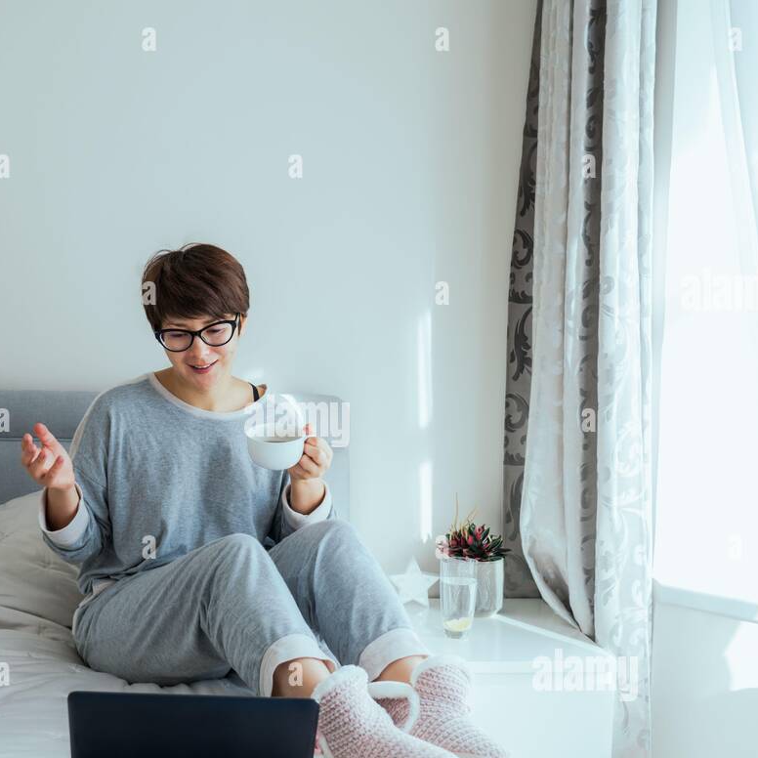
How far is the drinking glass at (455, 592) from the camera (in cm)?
226.8
